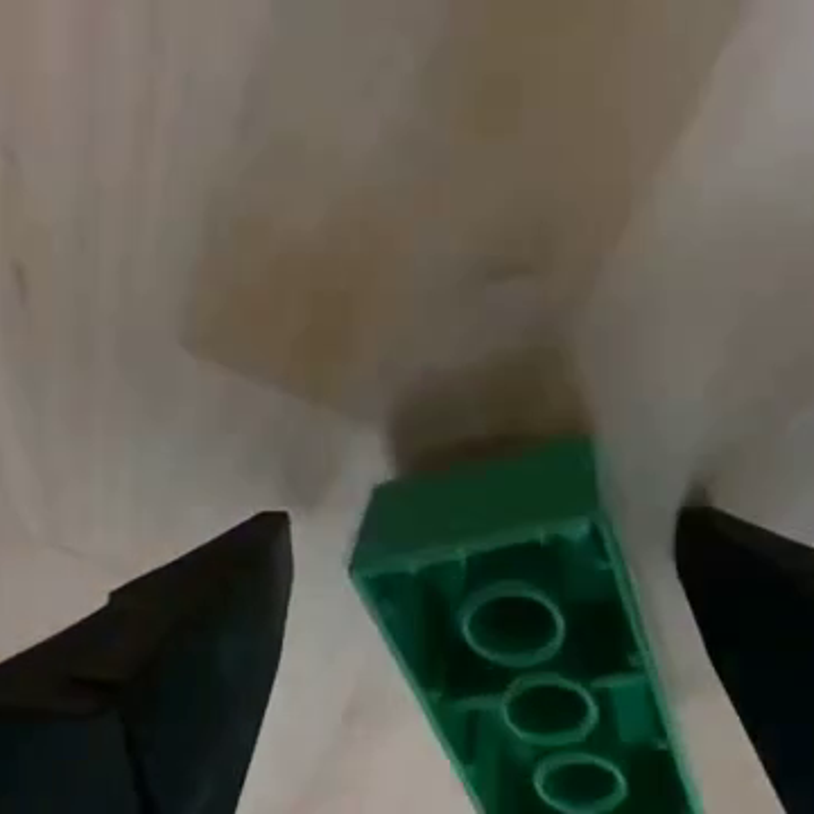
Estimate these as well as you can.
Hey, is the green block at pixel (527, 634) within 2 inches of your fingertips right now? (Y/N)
Y.
